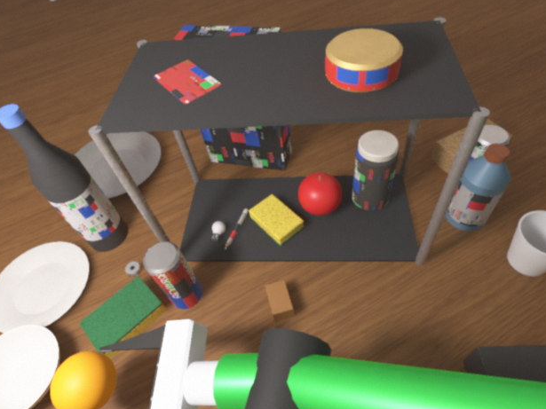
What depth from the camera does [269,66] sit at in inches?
18.62

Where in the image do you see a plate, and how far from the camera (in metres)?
(38, 287), 0.667 metres

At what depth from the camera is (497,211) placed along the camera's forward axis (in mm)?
664

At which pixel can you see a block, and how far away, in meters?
[280,301], 0.571 meters

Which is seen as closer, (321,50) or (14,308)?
(321,50)

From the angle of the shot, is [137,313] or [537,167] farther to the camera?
[537,167]

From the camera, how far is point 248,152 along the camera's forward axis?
2.516 feet

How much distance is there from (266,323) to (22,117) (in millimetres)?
458

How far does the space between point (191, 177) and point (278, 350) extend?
0.526m

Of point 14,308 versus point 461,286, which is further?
point 14,308

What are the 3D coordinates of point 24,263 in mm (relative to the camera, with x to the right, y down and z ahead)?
(-467, 111, 693)

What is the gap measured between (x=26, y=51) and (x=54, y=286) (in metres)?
1.001

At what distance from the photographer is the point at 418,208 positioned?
686 millimetres

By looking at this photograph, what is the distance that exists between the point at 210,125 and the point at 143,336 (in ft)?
0.893

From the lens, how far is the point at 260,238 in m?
0.677

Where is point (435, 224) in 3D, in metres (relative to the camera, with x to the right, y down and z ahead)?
(0.231, 0.028, 0.522)

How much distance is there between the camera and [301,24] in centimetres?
117.1

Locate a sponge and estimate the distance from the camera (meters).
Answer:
(122, 316), 0.584 meters

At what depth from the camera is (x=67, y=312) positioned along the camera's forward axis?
63.3 cm

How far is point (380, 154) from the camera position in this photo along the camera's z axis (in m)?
0.578

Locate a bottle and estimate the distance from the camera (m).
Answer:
(479, 189), 0.566 m
